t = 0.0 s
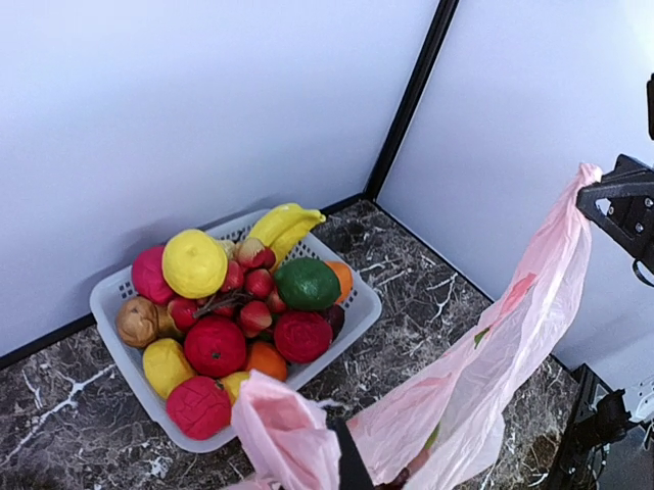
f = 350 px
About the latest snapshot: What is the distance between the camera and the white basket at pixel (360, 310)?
The camera sees the white basket at pixel (360, 310) at a depth of 52.0 centimetres.
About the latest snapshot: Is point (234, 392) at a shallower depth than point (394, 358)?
Yes.
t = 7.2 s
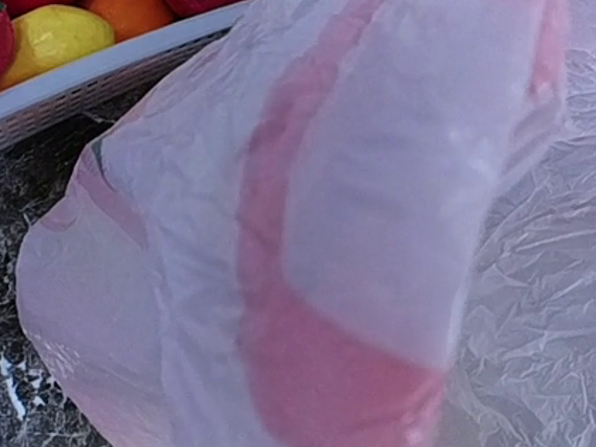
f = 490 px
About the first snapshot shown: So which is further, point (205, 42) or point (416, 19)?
Of point (205, 42) and point (416, 19), the camera is farther from point (416, 19).
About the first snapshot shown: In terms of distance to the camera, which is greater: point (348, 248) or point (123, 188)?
Seen from the camera, of point (348, 248) and point (123, 188) the further one is point (348, 248).
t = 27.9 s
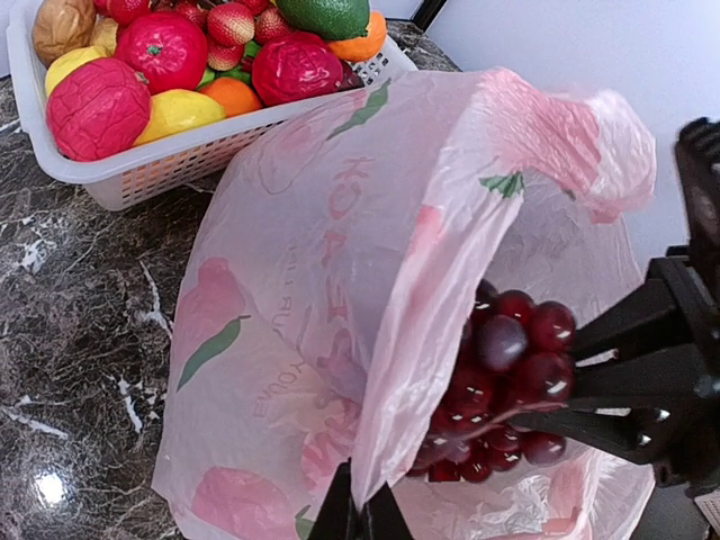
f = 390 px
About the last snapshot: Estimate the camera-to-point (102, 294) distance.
The z-distance from the camera to point (102, 294) is 24.8 centimetres.
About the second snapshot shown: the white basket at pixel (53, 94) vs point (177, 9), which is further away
Between point (177, 9) and the white basket at pixel (53, 94), the one that lies farther from the camera is point (177, 9).
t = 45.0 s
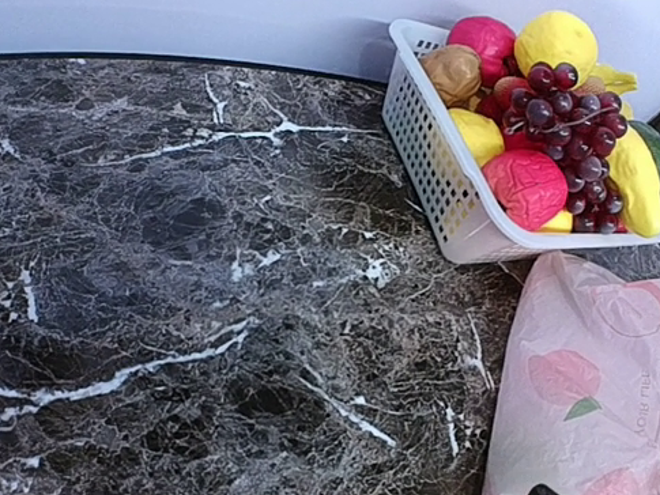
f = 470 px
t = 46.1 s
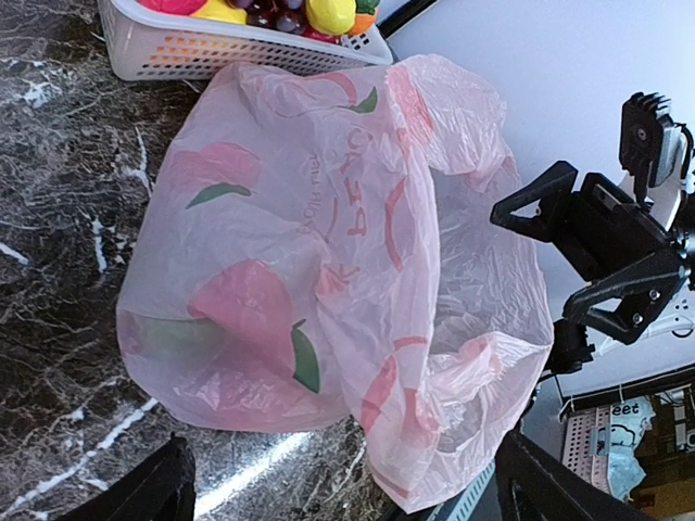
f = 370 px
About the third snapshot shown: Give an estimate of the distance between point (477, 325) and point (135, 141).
Straight-line distance, point (477, 325) to point (135, 141): 23.2 centimetres.
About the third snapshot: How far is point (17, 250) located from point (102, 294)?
The straight-line distance between point (17, 250) and point (102, 294) is 8.9 centimetres.
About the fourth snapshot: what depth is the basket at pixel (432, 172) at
The camera is separated from the basket at pixel (432, 172) by 40.8 centimetres.
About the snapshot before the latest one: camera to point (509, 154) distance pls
Relative to the camera, point (509, 154) sits at a depth of 32.7 centimetres.
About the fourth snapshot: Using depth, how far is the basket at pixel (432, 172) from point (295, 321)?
The Euclidean distance from the basket at pixel (432, 172) to point (295, 321) measures 18.4 centimetres.
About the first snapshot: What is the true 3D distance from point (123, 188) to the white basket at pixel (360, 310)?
The distance of point (123, 188) from the white basket at pixel (360, 310) is about 38.0 centimetres.
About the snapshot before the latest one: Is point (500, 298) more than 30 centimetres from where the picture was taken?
Yes.
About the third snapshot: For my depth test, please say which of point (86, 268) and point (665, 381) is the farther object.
Between point (86, 268) and point (665, 381), the greater distance from the camera belongs to point (86, 268).
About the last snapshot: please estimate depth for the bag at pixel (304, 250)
From where the picture was taken, the bag at pixel (304, 250) is about 18.0 centimetres away.
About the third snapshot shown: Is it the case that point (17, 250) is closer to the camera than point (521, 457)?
No.
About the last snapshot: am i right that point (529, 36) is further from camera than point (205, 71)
Yes.
